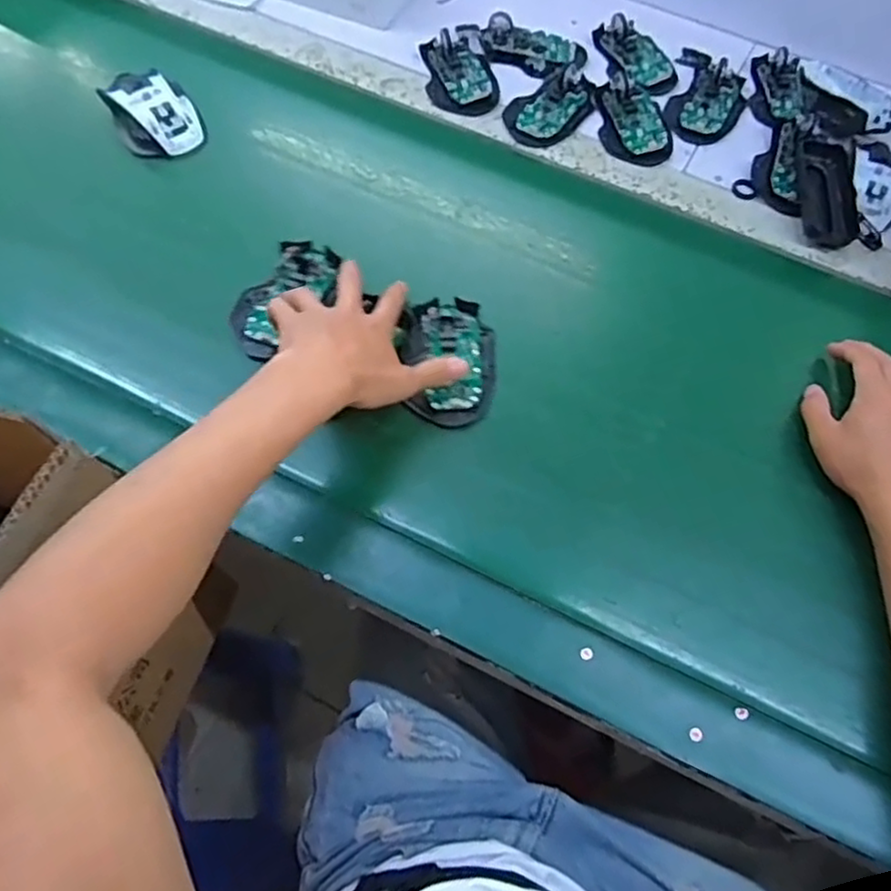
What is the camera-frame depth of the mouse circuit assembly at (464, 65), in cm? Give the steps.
Opposite edges: (443, 28), (477, 116)
Real size parallel to the image plane ≈ 10.0 cm
Size in pixels = √((477 - 443)² + (116 - 28)²) = 94 px
Focal length ≈ 690 px
Distance = focal length · real size / size in pixels = 690 · 10.0 / 94 = 73.4 cm
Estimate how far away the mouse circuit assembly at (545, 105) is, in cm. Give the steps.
Opposite edges: (512, 138), (593, 84)
Real size parallel to the image plane ≈ 10.0 cm
Size in pixels = √((593 - 512)² + (138 - 84)²) = 97 px
Distance = focal length · real size / size in pixels = 690 · 10.0 / 97 = 71.1 cm
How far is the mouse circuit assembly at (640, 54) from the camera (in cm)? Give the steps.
Opposite edges: (599, 25), (673, 88)
Real size parallel to the image plane ≈ 10.7 cm
Size in pixels = √((673 - 599)² + (88 - 25)²) = 97 px
Distance = focal length · real size / size in pixels = 690 · 10.7 / 97 = 76.1 cm
